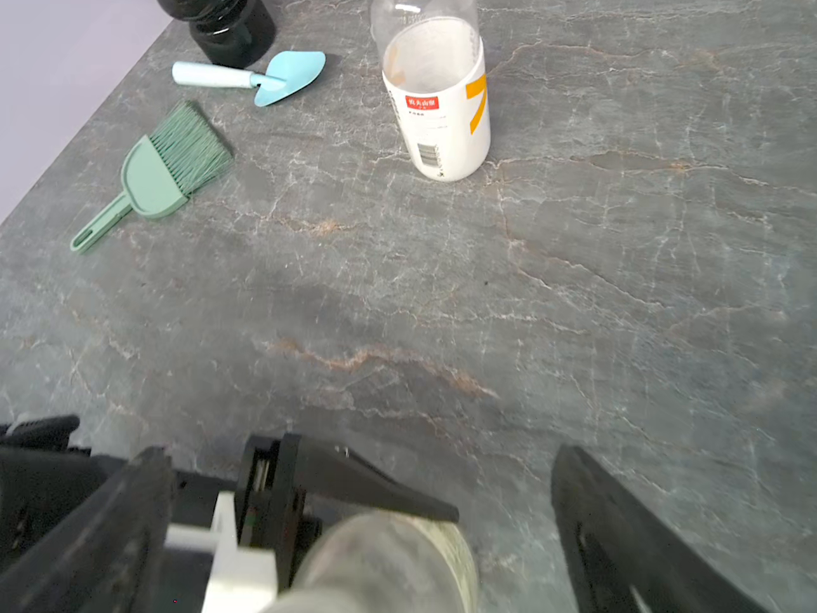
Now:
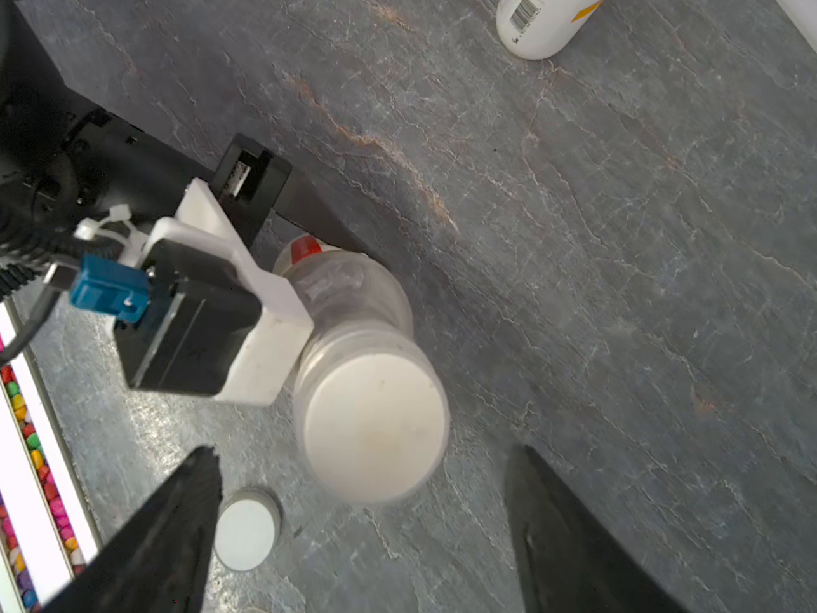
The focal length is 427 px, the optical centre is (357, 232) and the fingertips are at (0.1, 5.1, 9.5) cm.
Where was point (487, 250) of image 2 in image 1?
[541, 399]
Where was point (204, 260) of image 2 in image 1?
out of view
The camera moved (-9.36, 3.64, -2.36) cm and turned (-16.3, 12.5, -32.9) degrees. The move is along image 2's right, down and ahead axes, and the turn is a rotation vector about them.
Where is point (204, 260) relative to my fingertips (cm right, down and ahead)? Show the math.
In image 1: out of view, so can't triangulate
Depth by eye ≈ 12.6 cm
Right of the camera = (x − centre x) × depth ÷ focal length = (204 − 357) × 12.6 ÷ 427 = -4.5 cm
Down from the camera = (y − centre y) × depth ÷ focal length = (260 − 232) × 12.6 ÷ 427 = 0.8 cm
From the fingertips = (right, down, depth) − fingertips = (-4.5, 0.8, 12.6) − (0.1, 5.1, 9.5) = (-4.6, -4.3, 3.1) cm
Between the fingers? no
